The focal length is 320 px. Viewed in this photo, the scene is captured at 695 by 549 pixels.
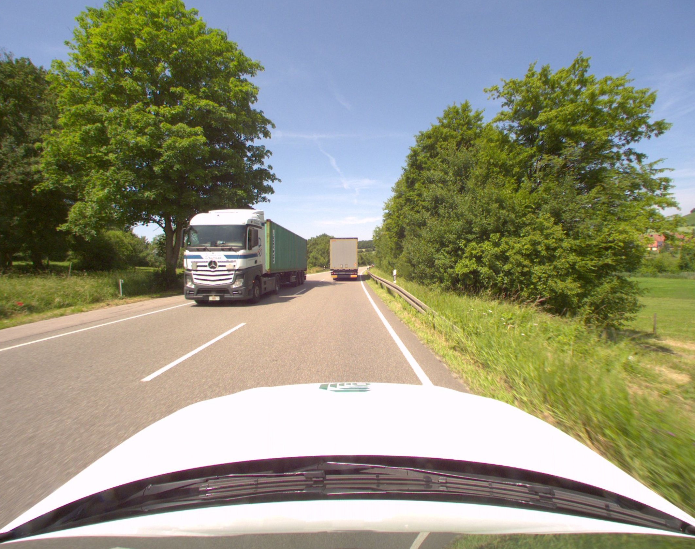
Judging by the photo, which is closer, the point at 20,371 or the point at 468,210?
the point at 20,371

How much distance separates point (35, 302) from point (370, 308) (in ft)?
46.3

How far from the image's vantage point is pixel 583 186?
13.8 m

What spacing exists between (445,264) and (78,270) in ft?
130

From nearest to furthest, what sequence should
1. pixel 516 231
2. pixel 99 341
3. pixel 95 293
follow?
pixel 99 341
pixel 516 231
pixel 95 293

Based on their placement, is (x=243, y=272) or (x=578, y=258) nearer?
(x=578, y=258)

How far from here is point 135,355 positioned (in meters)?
5.46

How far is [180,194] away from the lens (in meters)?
16.3

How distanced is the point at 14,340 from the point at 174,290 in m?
13.7

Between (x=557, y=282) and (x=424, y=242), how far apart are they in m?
6.28

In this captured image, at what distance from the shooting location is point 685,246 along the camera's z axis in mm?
9989

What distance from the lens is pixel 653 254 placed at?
464 inches

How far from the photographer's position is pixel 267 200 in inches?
860

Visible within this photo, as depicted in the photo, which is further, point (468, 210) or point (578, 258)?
point (468, 210)

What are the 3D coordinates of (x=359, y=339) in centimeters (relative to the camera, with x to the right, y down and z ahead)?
(23, 131, 659)

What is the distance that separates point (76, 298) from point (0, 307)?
364 cm

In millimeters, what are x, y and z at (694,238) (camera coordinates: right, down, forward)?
(10657, -1111, 9934)

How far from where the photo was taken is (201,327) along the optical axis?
26.0ft

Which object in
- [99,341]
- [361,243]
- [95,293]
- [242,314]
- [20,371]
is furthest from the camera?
[361,243]

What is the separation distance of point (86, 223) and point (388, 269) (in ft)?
112

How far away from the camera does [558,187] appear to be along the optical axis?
11.8 m

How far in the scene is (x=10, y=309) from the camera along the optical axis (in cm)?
1191

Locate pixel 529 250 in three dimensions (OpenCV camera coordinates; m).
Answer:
(6.09, -0.79, 10.72)
